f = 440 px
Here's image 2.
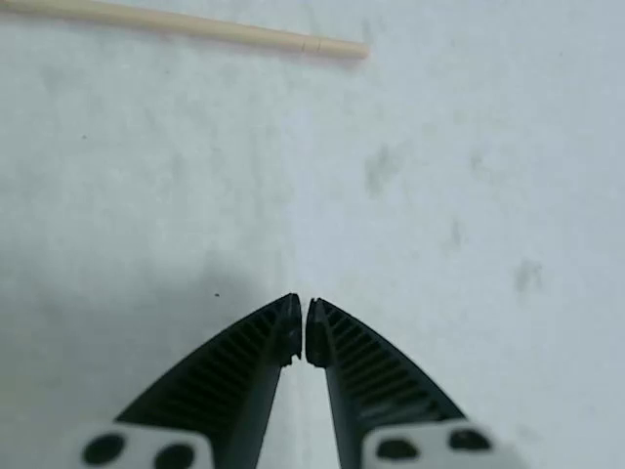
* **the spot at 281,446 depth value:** 14.1cm
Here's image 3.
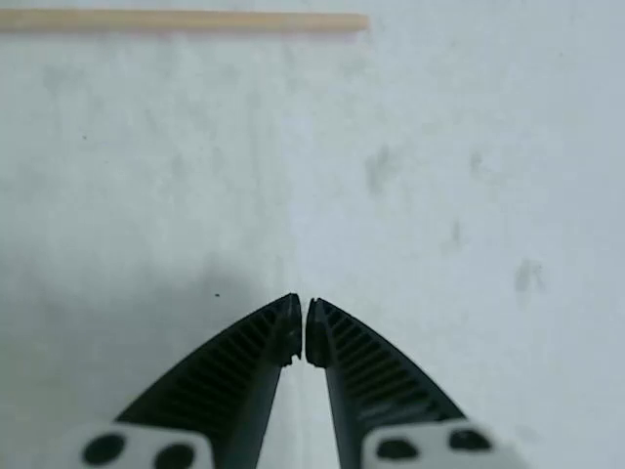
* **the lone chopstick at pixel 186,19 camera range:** 14.9cm
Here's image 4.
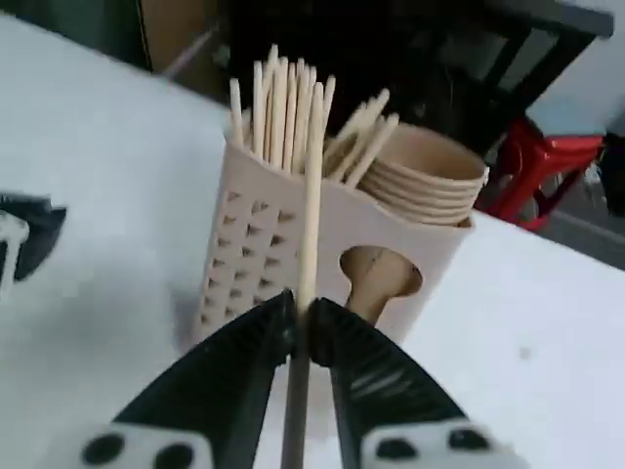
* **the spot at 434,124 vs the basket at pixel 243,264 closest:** The basket at pixel 243,264
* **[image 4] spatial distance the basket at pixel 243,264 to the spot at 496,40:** 42.0cm
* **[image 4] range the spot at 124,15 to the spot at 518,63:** 101.5cm
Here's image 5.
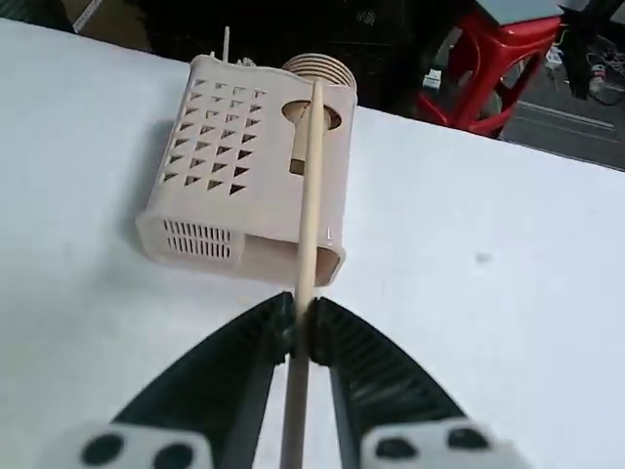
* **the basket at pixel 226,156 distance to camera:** 31.8cm
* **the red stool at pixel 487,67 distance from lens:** 125.3cm
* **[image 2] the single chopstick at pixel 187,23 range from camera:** 14.8cm
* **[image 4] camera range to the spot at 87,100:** 44.7cm
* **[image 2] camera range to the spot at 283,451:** 14.1cm
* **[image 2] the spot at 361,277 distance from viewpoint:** 15.9cm
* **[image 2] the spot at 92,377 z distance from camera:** 12.6cm
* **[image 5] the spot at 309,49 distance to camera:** 65.2cm
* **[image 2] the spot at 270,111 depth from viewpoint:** 15.6cm
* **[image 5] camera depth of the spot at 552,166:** 48.9cm
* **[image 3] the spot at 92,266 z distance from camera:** 13.0cm
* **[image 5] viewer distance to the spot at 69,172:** 36.7cm
